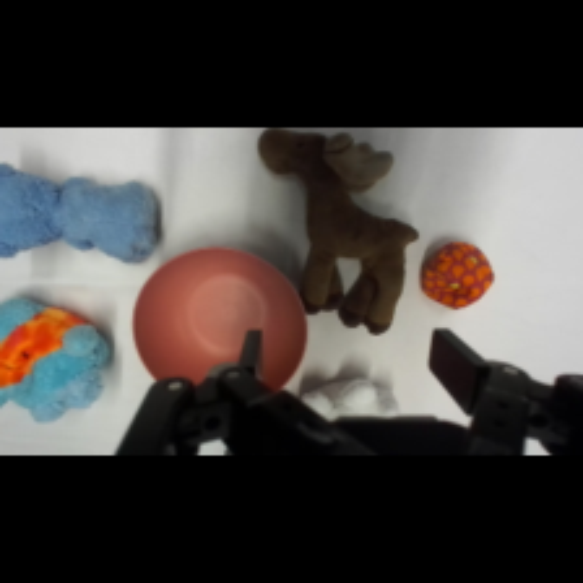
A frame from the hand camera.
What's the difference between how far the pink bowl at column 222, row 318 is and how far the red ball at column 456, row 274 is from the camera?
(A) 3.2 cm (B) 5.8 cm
(B) 5.8 cm
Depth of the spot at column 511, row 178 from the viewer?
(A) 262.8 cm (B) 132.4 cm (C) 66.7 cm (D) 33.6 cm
(D) 33.6 cm
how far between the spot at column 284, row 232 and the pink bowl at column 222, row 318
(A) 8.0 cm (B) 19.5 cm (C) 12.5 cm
(C) 12.5 cm
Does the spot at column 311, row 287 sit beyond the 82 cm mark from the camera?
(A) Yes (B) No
(B) No
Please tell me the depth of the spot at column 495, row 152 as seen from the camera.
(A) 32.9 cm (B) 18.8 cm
(A) 32.9 cm
